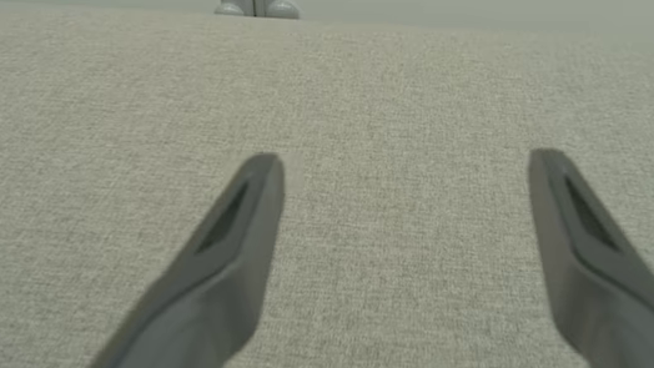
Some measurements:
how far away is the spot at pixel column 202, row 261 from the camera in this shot 3.4 inches.
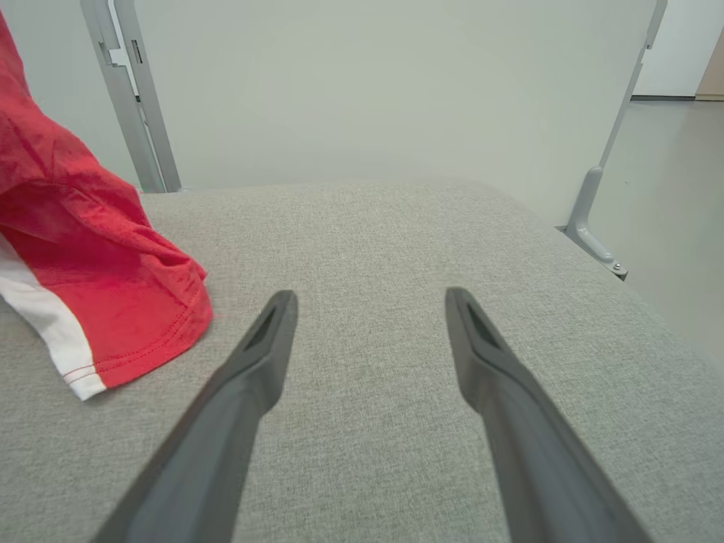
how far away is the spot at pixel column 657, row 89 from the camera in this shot 118.2 inches.
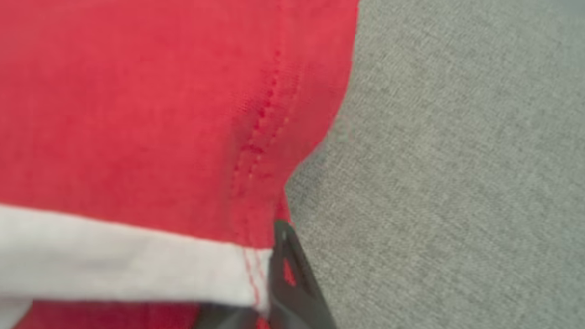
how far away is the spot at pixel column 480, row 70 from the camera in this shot 6.7 inches.
